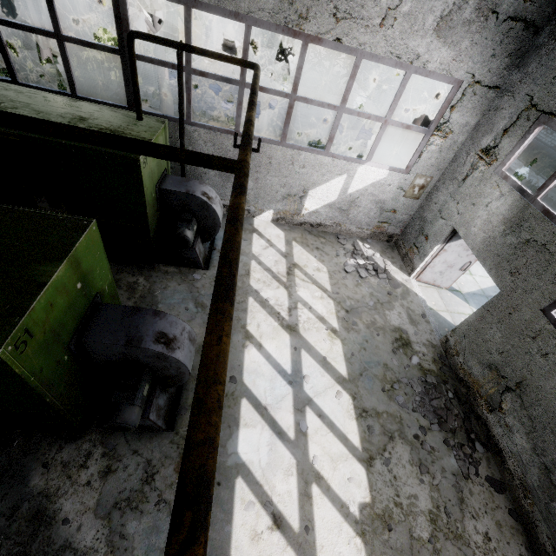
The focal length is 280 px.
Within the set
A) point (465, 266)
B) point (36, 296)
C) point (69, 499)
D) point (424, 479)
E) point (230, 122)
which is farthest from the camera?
point (230, 122)

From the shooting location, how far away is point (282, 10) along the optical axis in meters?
5.89

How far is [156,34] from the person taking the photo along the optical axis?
10.6 m

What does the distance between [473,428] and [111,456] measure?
289 inches

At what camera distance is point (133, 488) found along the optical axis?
14.2 ft

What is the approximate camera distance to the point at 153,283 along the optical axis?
6.97 meters

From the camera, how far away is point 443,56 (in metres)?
6.50

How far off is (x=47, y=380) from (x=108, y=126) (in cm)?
499

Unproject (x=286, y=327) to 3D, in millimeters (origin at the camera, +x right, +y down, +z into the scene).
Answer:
(207, 1251, 6965)

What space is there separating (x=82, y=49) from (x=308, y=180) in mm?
20267

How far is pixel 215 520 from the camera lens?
4.29 m

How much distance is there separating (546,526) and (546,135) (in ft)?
124

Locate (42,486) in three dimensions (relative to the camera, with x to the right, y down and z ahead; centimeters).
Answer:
(-349, 309, 412)

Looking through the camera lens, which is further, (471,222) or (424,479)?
(471,222)

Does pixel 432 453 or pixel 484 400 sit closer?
pixel 432 453

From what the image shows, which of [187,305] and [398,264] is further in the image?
[398,264]

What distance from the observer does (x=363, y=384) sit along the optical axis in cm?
639

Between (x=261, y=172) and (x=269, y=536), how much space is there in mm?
8369

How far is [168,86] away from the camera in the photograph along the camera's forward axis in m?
12.0

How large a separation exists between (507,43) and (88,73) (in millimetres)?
19150

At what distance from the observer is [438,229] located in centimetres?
843

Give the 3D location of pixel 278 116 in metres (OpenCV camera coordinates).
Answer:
(0.03, -10.29, 17.75)

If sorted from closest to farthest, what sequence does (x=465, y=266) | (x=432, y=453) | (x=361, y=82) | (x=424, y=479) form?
(x=424, y=479)
(x=432, y=453)
(x=465, y=266)
(x=361, y=82)
